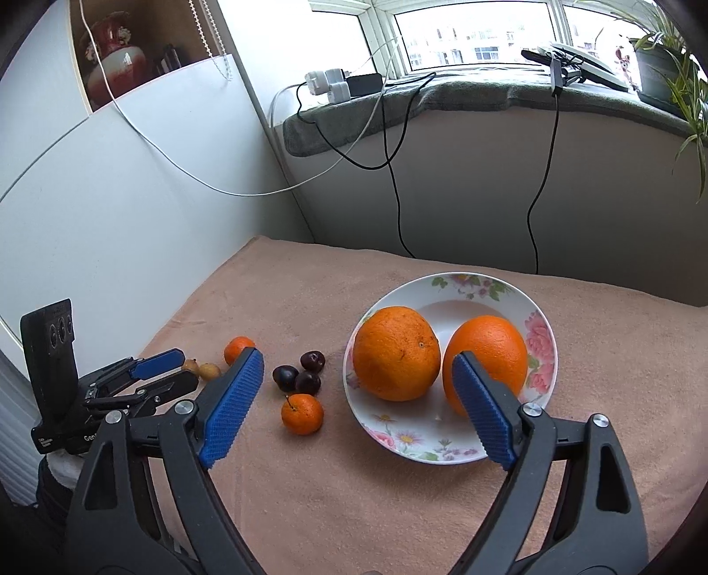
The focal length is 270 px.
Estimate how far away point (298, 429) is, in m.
0.202
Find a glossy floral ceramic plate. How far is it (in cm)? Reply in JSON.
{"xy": [424, 430], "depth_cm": 17.6}
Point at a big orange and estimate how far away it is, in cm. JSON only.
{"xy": [397, 348], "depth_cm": 17.9}
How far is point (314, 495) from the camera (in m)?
0.167
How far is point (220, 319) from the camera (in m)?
0.373
